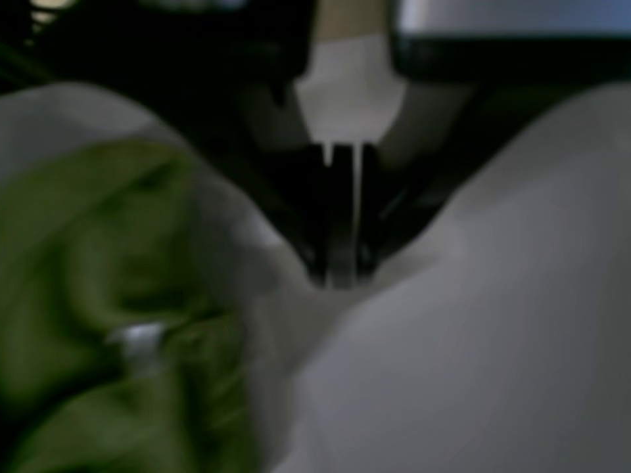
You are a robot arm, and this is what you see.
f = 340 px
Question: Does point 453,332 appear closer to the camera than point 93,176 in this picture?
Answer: no

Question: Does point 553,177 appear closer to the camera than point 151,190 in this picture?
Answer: no

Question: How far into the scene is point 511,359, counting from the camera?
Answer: 8.5 in

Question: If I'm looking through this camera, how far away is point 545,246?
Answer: 8.5 in

